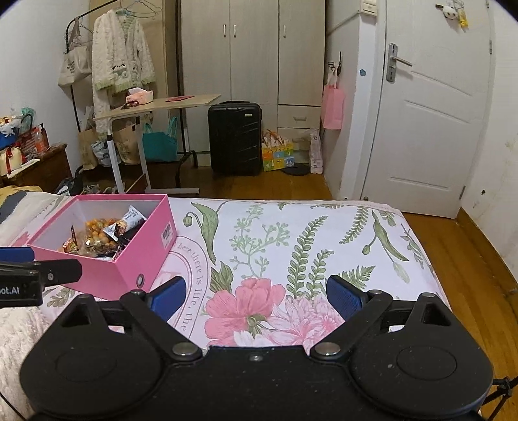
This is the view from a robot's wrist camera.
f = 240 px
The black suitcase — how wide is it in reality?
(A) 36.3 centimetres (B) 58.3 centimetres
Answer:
(A)
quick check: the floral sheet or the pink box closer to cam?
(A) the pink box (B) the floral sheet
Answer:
(A)
